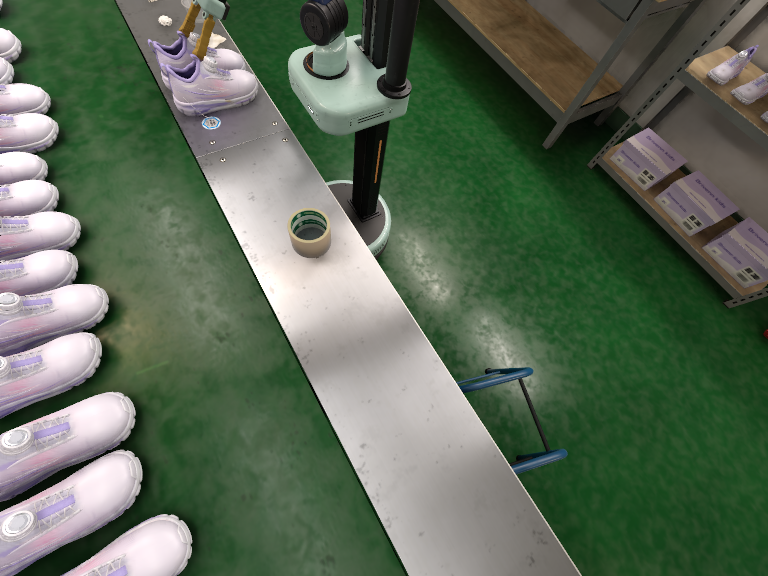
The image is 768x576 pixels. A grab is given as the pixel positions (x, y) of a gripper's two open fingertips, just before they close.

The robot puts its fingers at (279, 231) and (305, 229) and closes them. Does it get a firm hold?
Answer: Yes

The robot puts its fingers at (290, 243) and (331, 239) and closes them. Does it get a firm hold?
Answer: Yes

